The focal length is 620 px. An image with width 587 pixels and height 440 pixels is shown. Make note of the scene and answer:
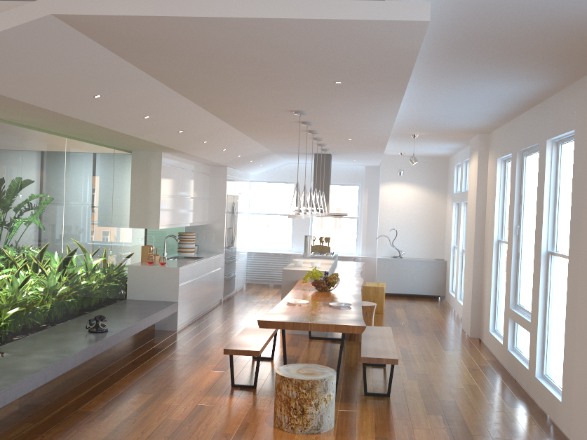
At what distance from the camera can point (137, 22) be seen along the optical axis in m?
3.10

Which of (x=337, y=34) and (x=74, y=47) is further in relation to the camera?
(x=74, y=47)

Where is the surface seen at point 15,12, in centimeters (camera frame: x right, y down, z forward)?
(-134, -100, 305)

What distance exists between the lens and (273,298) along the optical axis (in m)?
11.1

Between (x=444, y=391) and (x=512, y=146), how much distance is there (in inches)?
111

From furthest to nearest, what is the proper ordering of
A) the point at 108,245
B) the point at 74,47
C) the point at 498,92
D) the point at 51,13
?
the point at 108,245 > the point at 498,92 > the point at 74,47 > the point at 51,13

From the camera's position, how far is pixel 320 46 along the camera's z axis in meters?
3.38

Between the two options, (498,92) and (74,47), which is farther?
(498,92)

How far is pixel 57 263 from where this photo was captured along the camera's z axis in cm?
622

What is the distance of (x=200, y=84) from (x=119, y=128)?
1.35m

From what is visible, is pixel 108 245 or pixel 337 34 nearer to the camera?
pixel 337 34

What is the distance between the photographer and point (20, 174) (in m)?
5.50

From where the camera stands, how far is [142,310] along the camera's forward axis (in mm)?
7251

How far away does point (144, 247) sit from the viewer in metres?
8.45

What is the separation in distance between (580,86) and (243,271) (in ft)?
27.8

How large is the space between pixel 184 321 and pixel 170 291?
529 millimetres

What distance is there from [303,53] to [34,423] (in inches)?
128

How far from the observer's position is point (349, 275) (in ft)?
28.9

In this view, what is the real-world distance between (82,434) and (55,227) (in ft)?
7.93

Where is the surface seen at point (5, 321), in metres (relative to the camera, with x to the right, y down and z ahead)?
(-2.44, 0.87, 5.38)

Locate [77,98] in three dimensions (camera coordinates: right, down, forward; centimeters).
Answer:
(-152, -86, 444)

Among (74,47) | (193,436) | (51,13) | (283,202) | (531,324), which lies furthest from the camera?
(283,202)

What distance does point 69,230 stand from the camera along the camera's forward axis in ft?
21.2
